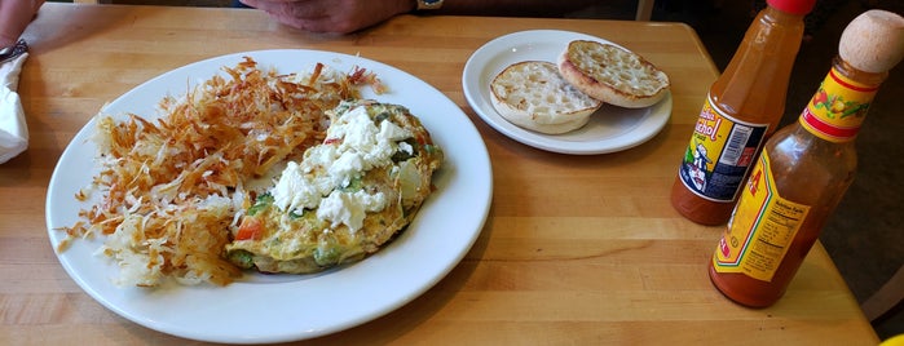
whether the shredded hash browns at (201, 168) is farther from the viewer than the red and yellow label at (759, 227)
yes

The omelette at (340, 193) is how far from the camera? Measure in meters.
0.55

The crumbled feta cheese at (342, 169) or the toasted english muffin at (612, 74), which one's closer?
crumbled feta cheese

